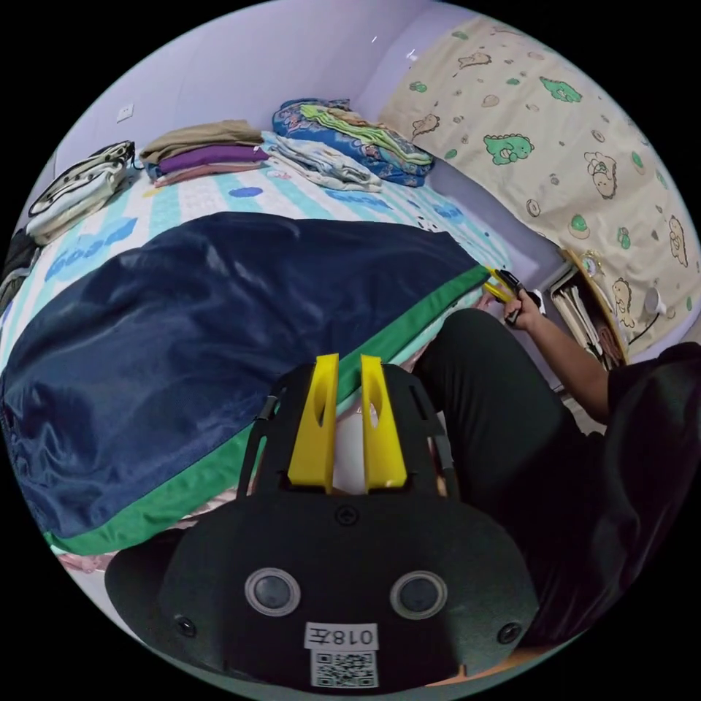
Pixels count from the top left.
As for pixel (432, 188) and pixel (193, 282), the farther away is pixel (432, 188).
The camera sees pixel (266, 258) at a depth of 316 mm.
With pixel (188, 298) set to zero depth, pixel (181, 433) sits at -54 mm.
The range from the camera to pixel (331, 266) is 371 mm.
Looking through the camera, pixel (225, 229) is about 288 mm away.
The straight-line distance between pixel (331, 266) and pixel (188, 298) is 256 mm.
